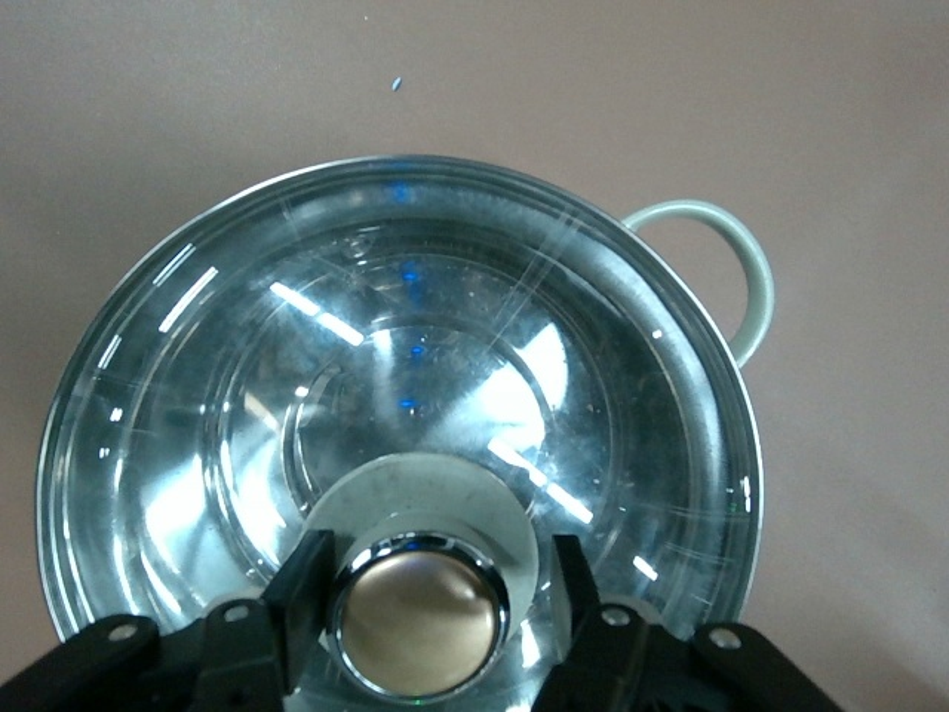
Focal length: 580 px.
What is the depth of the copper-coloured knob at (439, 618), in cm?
14.6
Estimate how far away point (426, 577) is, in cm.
14.3
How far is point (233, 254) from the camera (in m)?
0.198
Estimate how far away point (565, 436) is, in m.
0.282
